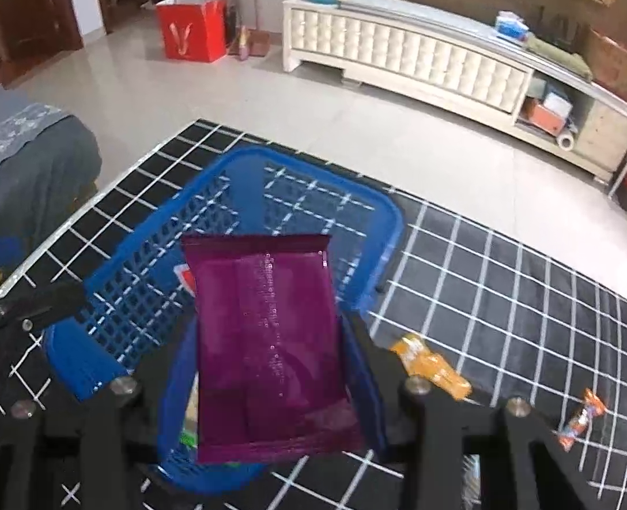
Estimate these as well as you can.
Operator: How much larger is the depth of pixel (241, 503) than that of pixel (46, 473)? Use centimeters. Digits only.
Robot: 18.9
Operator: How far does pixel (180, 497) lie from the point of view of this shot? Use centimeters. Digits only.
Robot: 23.3
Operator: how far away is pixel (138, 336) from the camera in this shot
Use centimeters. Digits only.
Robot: 28.3
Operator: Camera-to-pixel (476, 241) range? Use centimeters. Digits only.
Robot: 42.5
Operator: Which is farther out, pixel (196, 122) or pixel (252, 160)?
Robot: pixel (196, 122)
